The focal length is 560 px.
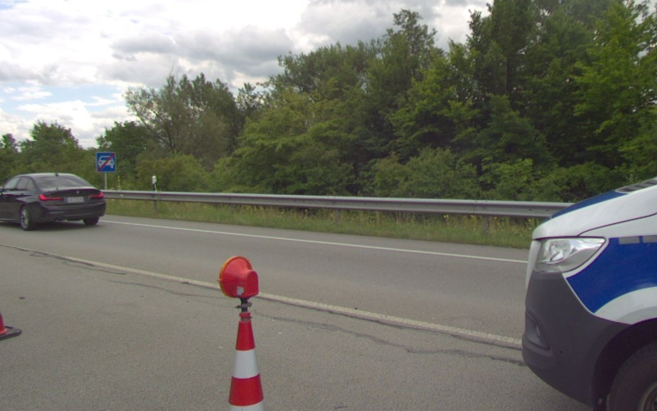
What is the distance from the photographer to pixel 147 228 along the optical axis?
15084 millimetres

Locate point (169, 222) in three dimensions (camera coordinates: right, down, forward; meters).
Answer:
(-4.66, 0.46, 16.83)

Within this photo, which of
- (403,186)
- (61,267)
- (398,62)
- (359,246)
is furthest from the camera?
(398,62)

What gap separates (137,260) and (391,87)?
45.3ft

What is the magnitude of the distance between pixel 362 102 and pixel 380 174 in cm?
602

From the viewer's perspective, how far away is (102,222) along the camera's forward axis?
15.3m

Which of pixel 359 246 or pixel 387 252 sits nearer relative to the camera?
pixel 387 252

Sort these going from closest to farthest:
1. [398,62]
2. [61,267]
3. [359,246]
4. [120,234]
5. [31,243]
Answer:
[61,267]
[359,246]
[31,243]
[120,234]
[398,62]

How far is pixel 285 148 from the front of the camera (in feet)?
67.9

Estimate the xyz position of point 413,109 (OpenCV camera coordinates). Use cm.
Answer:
(297, -325, 1926)

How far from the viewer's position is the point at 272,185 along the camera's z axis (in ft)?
68.3

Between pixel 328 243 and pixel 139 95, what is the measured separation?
147 ft

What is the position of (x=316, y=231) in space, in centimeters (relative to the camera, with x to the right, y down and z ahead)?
(-26, 59, 1337)

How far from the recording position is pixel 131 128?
5005 centimetres

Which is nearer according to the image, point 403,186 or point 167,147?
point 403,186

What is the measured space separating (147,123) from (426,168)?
136 feet

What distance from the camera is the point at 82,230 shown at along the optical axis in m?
15.1

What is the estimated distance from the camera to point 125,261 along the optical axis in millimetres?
9582

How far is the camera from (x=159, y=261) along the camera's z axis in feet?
31.7

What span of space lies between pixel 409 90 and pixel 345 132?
129 inches

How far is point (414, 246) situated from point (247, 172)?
14.4 m

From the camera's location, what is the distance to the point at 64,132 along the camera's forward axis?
6561 cm

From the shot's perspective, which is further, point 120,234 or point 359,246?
point 120,234
